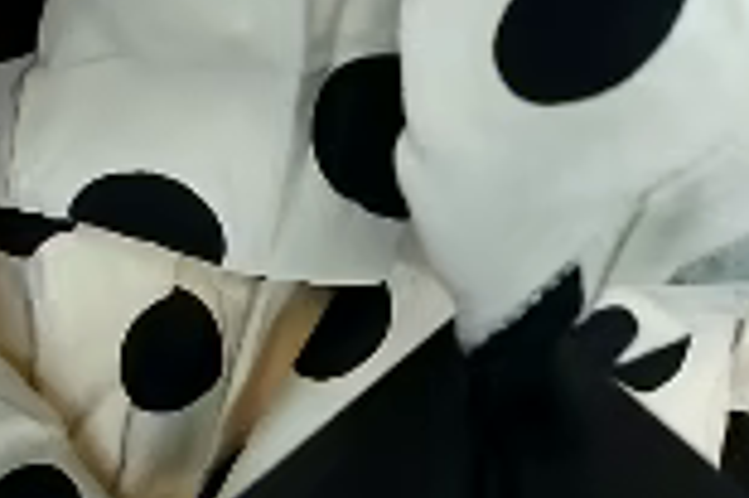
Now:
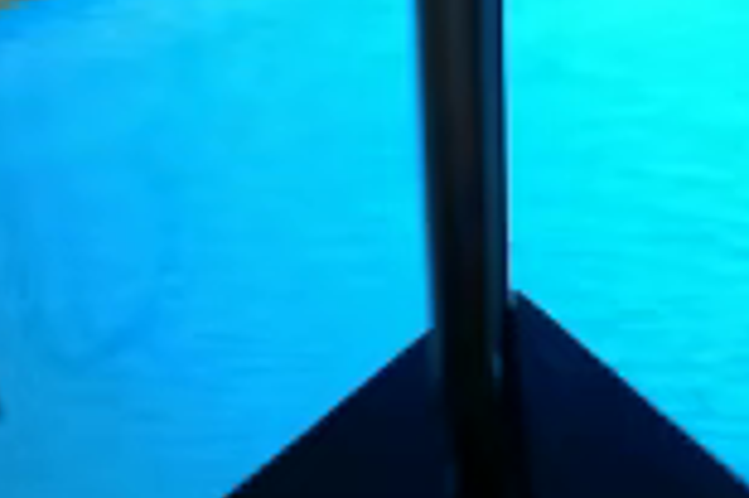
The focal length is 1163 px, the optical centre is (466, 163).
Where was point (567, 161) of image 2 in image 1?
out of view
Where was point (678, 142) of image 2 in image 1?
out of view
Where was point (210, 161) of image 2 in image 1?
out of view
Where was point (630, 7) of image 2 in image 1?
out of view
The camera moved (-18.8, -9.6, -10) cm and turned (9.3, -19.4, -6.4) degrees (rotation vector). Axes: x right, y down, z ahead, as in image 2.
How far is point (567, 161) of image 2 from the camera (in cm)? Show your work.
In image 1: out of view, so can't triangulate
Depth ~ 38.4 cm
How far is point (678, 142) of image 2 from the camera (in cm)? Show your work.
In image 1: out of view, so can't triangulate
Depth ~ 37.2 cm
